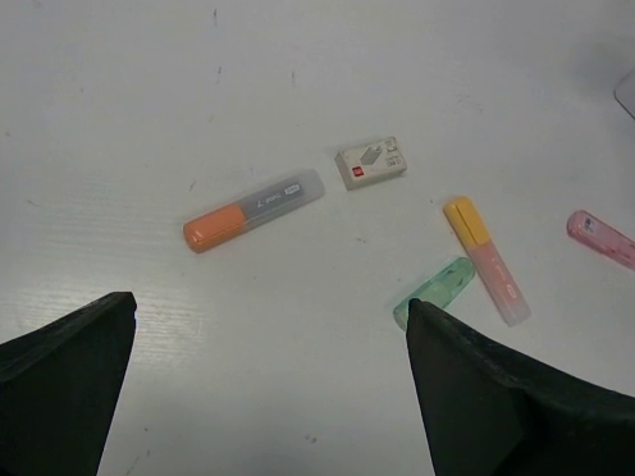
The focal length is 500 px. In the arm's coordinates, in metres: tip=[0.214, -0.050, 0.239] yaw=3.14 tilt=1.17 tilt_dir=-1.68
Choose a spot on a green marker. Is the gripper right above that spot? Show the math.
Green marker: pixel (438, 292)
Where the gripper would land: (204, 356)
Gap right in the image: about 0.184 m
Gap up in the image: about 0.054 m
Image right, in the arm's axes = (cos(yaw), sin(yaw)) = (cos(3.14), sin(3.14)) = (-1.000, 0.002)
Image up, in the arm's axes = (-sin(yaw), cos(yaw)) = (-0.002, -1.000)
Move = gap right * image right + gap up * image up = 0.184 * (-1.000, 0.002) + 0.054 * (-0.002, -1.000) = (-0.184, -0.054) m
Target = tip + move = (0.214, -0.050) + (-0.184, -0.054) = (0.030, -0.104) m
Length of the move = sqrt((-0.184)^2 + (-0.054)^2) = 0.192 m
Lined up (within 0.02 m)? 0.192 >= 0.02, so no
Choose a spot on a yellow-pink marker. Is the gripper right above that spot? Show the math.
Yellow-pink marker: pixel (487, 259)
Where the gripper would land: (204, 356)
Gap right in the image: about 0.231 m
Gap up in the image: about 0.085 m
Image right, in the arm's axes = (cos(yaw), sin(yaw)) = (cos(3.14), sin(3.14)) = (-1.000, 0.002)
Image up, in the arm's axes = (-sin(yaw), cos(yaw)) = (-0.002, -1.000)
Move = gap right * image right + gap up * image up = 0.231 * (-1.000, 0.002) + 0.085 * (-0.002, -1.000) = (-0.231, -0.085) m
Target = tip + move = (0.214, -0.050) + (-0.231, -0.085) = (-0.017, -0.135) m
Length of the move = sqrt((-0.231)^2 + (-0.085)^2) = 0.246 m
Lined up (within 0.02 m)? 0.246 >= 0.02, so no
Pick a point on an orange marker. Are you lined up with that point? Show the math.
Orange marker: pixel (251, 209)
Where the gripper would land: (204, 356)
Gap right in the image: about 0.029 m
Gap up in the image: about 0.111 m
Image right, in the arm's axes = (cos(yaw), sin(yaw)) = (cos(3.14), sin(3.14)) = (-1.000, 0.002)
Image up, in the arm's axes = (-sin(yaw), cos(yaw)) = (-0.002, -1.000)
Move = gap right * image right + gap up * image up = 0.029 * (-1.000, 0.002) + 0.111 * (-0.002, -1.000) = (-0.029, -0.111) m
Target = tip + move = (0.214, -0.050) + (-0.029, -0.111) = (0.185, -0.161) m
Length of the move = sqrt((-0.029)^2 + (-0.111)^2) = 0.115 m
Lined up (within 0.02 m)? 0.115 >= 0.02, so no
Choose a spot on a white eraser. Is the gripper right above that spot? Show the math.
White eraser: pixel (371, 161)
Where the gripper would land: (204, 356)
Gap right in the image: about 0.128 m
Gap up in the image: about 0.160 m
Image right, in the arm's axes = (cos(yaw), sin(yaw)) = (cos(3.14), sin(3.14)) = (-1.000, 0.002)
Image up, in the arm's axes = (-sin(yaw), cos(yaw)) = (-0.002, -1.000)
Move = gap right * image right + gap up * image up = 0.128 * (-1.000, 0.002) + 0.160 * (-0.002, -1.000) = (-0.128, -0.160) m
Target = tip + move = (0.214, -0.050) + (-0.128, -0.160) = (0.086, -0.210) m
Length of the move = sqrt((-0.128)^2 + (-0.160)^2) = 0.205 m
Lined up (within 0.02 m)? 0.205 >= 0.02, so no
